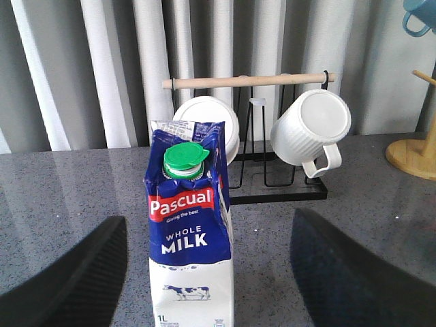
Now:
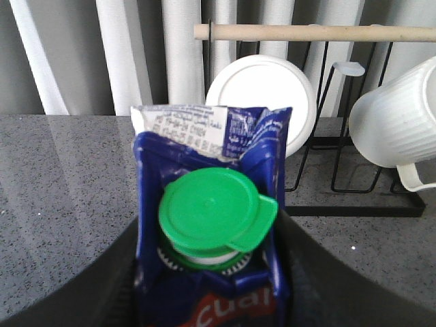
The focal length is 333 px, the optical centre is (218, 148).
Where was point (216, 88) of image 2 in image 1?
[177, 117]
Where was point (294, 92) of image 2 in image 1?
[225, 118]
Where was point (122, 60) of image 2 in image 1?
[113, 106]
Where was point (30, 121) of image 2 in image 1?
[41, 156]
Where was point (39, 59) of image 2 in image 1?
[50, 109]
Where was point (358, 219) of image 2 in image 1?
[283, 203]
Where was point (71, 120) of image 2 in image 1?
[73, 154]
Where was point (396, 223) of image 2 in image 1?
[309, 203]
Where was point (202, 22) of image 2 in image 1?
[170, 76]
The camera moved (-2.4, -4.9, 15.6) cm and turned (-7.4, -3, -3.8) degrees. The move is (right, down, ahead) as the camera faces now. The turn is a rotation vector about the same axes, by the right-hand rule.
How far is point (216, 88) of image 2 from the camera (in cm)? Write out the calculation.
In image 1: (177, 117)
Lens distortion: small
Without the rotation = (177, 117) rotated by (7.4, 3, 3.8) degrees = (198, 71)
Parallax in x = 198 - 216 = -18 px
Pixels from centre = 198 - 218 = -20 px
Depth = (focal length * move right - pixels from centre * move ahead) / parallax = (333 * (-2.4) - (-20) * 15.6) / (-18) = (-799.2 - (-312)) / (-18) = -487.2 / (-18) = 27.1 cm
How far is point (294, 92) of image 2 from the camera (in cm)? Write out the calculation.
In image 1: (225, 118)
Lens distortion: small
Without the rotation = (225, 118) rotated by (7.4, 3, 3.8) degrees = (246, 75)
Parallax in x = 246 - 294 = -48 px
Pixels from centre = 246 - 218 = 28 px
Depth = (focal length * move right - pixels from centre * move ahead) / parallax = (333 * (-2.4) - 28 * 15.6) / (-48) = (-799.2 - 436.8) / (-48) = -1236 / (-48) = 25.8 cm
